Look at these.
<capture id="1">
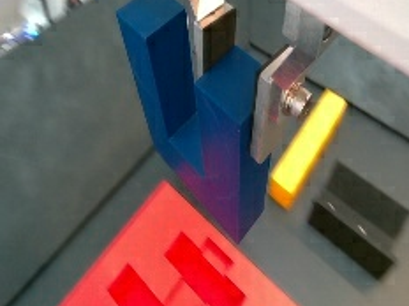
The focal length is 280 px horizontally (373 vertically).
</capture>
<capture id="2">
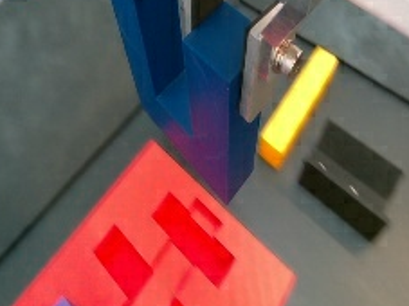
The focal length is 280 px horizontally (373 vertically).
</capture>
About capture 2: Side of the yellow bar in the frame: right.
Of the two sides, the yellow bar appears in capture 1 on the right.
